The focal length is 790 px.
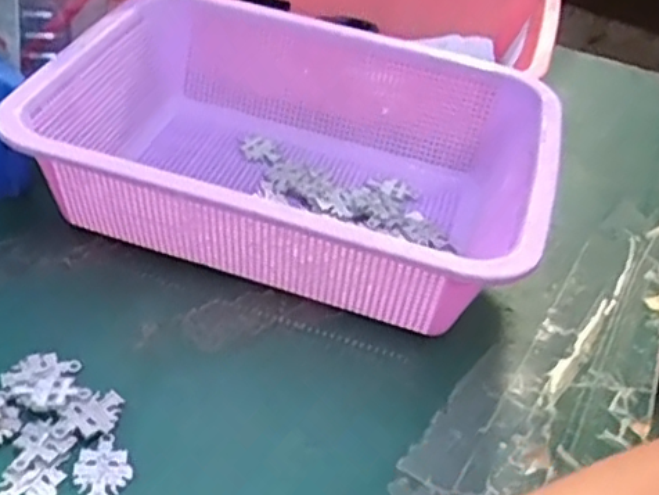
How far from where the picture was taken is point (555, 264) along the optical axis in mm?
521

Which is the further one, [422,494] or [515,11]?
[515,11]

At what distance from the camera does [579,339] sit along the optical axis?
47.5 cm

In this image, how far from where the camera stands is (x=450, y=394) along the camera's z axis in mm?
425

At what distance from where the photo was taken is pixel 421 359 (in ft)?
1.443

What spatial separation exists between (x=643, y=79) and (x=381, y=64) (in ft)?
0.980

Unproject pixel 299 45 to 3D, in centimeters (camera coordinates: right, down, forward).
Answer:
(-2.1, -14.2, 55.8)

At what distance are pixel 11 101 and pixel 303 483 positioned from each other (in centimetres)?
26.0

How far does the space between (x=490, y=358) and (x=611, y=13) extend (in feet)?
6.132

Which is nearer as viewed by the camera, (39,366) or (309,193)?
(39,366)

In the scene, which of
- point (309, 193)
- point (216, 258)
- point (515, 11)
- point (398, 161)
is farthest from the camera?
point (515, 11)

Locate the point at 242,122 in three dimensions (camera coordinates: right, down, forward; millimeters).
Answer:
(-64, -93, 584)

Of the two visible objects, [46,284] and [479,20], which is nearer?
[46,284]

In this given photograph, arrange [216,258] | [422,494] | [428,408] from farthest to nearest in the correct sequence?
[216,258] → [428,408] → [422,494]

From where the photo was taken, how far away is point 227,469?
36.6 centimetres

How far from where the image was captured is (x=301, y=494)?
36.4cm

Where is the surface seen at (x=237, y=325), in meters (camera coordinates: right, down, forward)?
(-0.052, 0.043, 0.439)

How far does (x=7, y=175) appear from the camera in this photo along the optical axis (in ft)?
1.570

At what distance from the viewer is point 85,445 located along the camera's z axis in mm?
358

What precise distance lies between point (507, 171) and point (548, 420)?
16.1cm

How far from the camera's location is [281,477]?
36.8 centimetres

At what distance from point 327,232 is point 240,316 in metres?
0.090

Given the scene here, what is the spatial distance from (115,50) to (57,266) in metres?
0.156
